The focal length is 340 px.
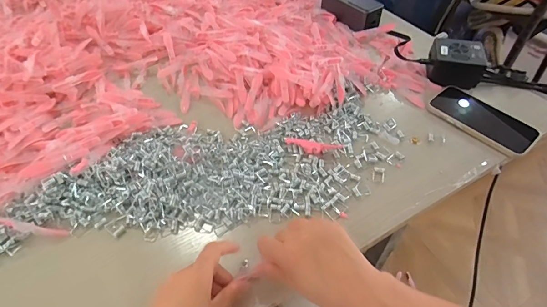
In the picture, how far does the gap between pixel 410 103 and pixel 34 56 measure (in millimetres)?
590

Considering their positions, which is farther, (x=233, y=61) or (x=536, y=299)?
(x=536, y=299)

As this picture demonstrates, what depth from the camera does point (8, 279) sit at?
14.59 inches

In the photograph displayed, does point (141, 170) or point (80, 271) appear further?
point (141, 170)

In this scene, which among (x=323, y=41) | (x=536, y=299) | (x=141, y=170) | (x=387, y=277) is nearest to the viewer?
(x=387, y=277)

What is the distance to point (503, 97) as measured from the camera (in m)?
0.536

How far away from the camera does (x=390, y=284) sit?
12.22 inches

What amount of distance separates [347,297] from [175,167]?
0.262 m

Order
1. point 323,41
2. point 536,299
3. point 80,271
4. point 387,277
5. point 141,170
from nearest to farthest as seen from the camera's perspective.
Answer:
point 387,277
point 80,271
point 141,170
point 323,41
point 536,299

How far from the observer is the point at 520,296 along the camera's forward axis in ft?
3.513

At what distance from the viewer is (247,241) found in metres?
0.397

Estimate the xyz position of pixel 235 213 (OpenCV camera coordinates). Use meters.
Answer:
(-0.046, 0.071, 0.406)

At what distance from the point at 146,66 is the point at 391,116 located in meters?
0.416

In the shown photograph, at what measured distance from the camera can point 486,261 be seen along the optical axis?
111.9 centimetres

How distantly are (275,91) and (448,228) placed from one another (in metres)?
0.953

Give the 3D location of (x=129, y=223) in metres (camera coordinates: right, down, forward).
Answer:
(-0.170, 0.083, 0.404)

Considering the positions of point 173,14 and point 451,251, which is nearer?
point 173,14

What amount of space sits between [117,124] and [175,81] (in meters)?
0.141

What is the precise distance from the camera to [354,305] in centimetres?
29.8

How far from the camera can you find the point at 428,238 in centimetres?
117.0

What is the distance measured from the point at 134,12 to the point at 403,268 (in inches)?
42.98

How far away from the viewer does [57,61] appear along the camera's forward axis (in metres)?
0.537

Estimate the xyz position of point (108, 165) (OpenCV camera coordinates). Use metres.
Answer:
(-0.207, 0.016, 0.427)
